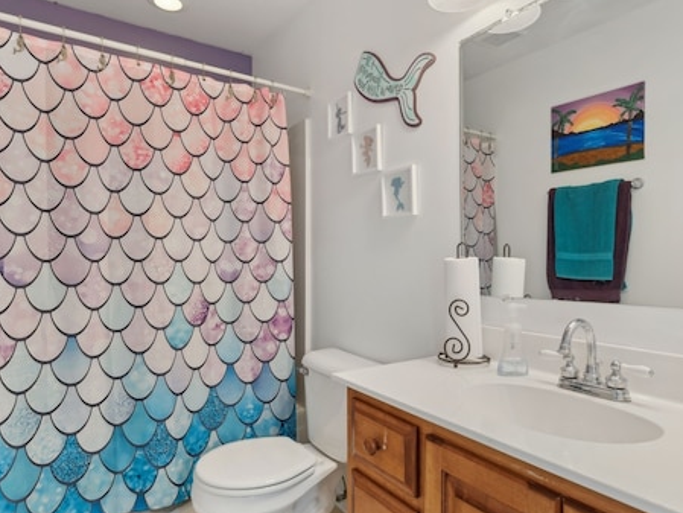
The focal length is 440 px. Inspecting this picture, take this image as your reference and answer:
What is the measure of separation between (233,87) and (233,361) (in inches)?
49.1

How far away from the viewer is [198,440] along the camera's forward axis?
1907mm

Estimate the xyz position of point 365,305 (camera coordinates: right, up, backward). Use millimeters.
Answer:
(105, -212, -1910)

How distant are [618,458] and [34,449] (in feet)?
6.10

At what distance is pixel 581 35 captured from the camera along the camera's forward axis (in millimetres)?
1207

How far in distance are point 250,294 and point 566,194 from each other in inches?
53.7

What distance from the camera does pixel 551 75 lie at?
1285 millimetres

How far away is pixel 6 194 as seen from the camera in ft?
5.15

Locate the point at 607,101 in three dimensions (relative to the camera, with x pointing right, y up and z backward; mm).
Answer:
(688, 400, -1151)

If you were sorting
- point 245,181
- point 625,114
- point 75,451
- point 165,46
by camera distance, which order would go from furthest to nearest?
point 165,46 > point 245,181 > point 75,451 > point 625,114

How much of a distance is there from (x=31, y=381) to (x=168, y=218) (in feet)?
2.56

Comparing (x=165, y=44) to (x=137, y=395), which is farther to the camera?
(x=165, y=44)

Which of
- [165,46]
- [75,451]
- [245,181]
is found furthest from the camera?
[165,46]

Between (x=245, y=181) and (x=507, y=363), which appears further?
(x=245, y=181)

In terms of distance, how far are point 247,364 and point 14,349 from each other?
88 centimetres

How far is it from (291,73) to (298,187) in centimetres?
63

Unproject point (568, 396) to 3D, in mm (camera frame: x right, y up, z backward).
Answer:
(539, -333, -1046)

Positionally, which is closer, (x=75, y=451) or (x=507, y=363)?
(x=507, y=363)

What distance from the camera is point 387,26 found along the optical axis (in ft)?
5.78

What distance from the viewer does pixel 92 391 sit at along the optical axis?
171 cm

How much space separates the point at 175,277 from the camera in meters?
1.86

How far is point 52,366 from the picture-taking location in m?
1.64

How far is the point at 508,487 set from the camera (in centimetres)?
78
